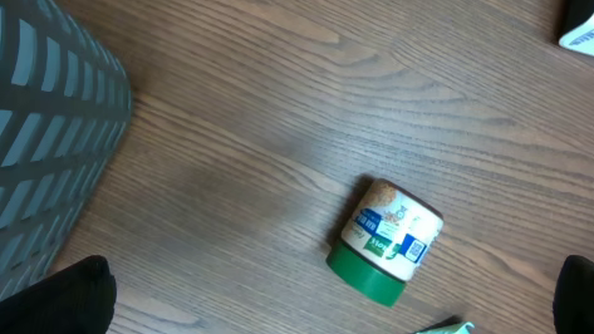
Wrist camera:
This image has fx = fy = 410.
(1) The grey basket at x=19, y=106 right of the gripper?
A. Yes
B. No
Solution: B.
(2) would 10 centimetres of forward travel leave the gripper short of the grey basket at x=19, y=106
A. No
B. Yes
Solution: A.
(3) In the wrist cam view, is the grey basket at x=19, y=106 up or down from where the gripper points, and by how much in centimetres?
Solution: 1.4 centimetres up
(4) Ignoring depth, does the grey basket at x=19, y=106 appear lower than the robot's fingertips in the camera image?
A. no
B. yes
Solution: A.
